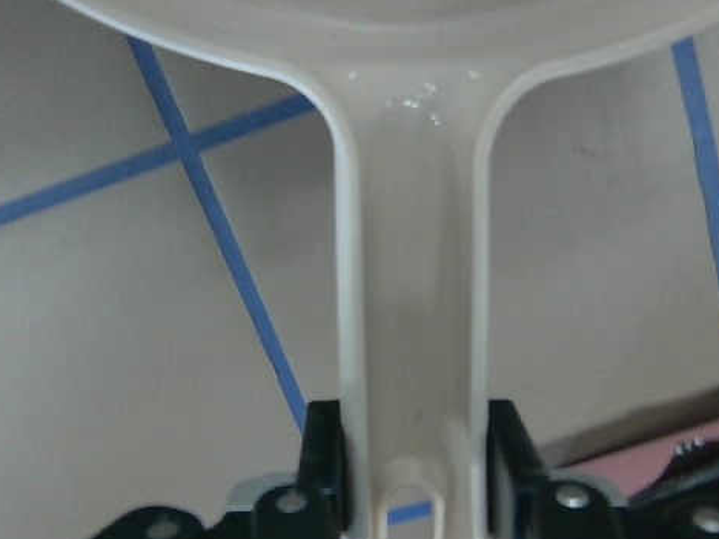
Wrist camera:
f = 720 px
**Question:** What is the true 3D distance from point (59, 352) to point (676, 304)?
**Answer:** approximately 342 mm

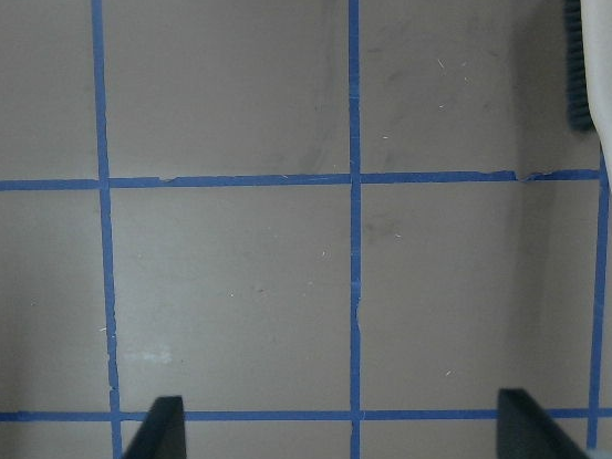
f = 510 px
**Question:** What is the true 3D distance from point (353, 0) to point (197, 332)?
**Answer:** approximately 350 mm

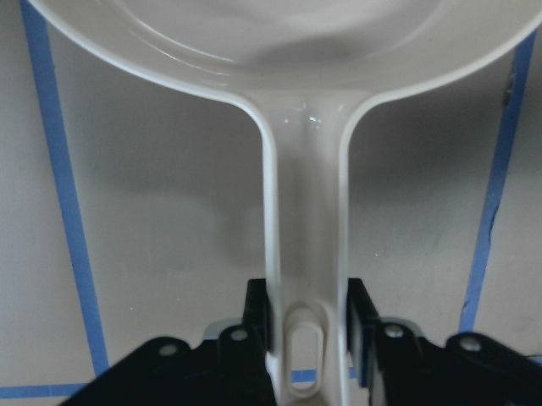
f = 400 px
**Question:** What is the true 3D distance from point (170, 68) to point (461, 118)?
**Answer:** approximately 152 mm

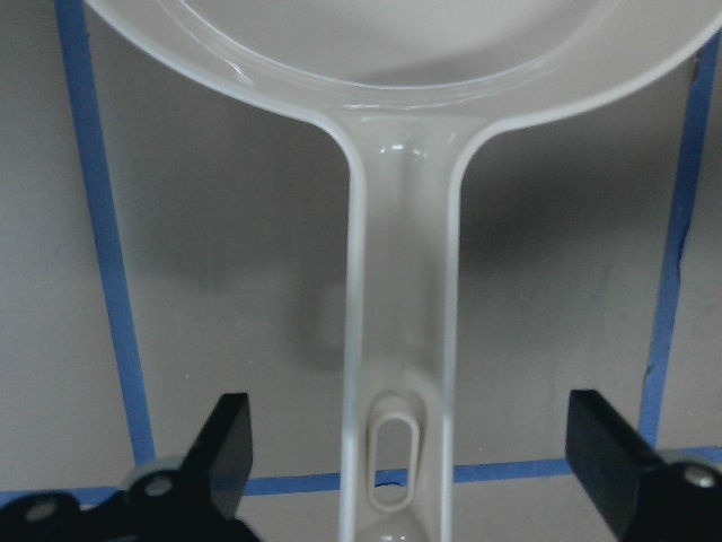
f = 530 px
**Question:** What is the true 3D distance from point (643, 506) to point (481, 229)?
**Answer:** approximately 149 mm

